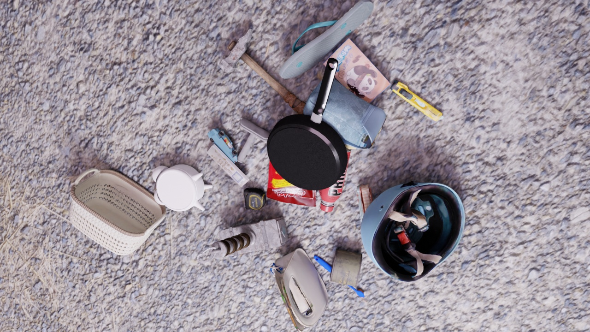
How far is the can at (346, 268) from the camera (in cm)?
114.8
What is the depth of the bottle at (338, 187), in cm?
110.2
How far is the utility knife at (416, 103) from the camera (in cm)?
103.6
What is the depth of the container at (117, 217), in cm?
118.5
